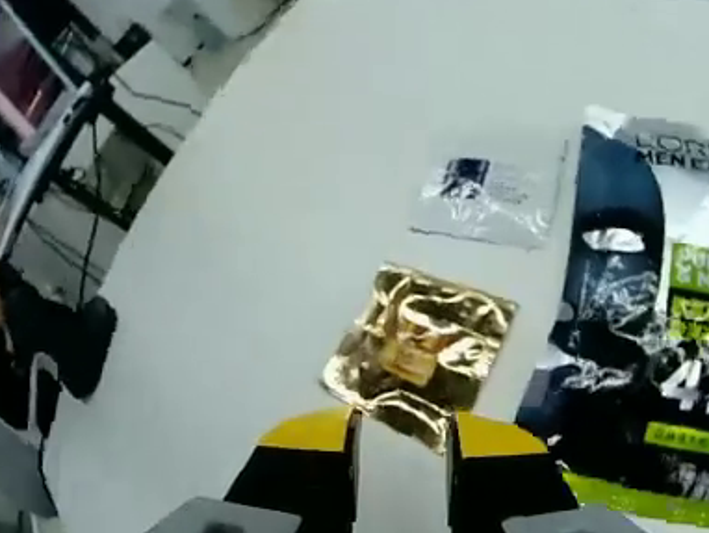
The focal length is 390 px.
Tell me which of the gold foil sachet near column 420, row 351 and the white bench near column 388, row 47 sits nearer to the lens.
gold foil sachet
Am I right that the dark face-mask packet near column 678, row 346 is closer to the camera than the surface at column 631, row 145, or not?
Yes.
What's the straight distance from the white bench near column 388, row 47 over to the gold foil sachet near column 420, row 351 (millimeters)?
242
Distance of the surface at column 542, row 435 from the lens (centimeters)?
11.1
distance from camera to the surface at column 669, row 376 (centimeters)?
9.3
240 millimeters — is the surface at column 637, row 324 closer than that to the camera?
Yes.
